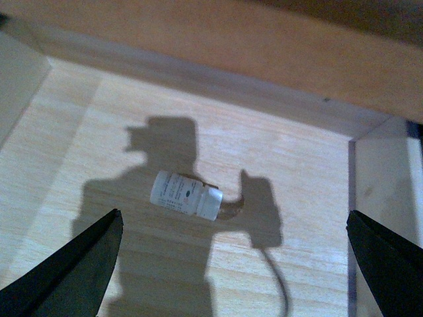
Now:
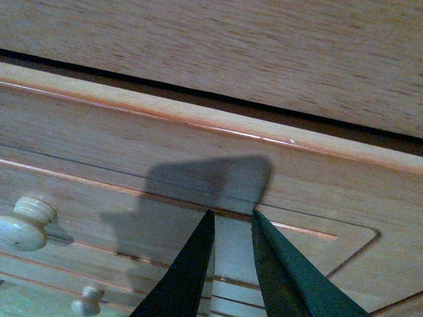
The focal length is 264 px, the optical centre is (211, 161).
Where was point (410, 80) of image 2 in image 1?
out of view
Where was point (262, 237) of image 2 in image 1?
on the gripper
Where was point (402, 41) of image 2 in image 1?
out of view
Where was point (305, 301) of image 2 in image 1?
on the gripper
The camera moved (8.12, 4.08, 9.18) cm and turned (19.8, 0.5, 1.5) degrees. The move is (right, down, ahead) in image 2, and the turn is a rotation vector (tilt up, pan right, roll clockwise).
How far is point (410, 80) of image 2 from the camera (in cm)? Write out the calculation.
Match in image 1: out of view, so can't triangulate
Estimated depth ≈ 5.7 cm
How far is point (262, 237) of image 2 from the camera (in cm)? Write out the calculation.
Match in image 1: it moves with the camera, so can't triangulate
Estimated depth ≈ 8.1 cm
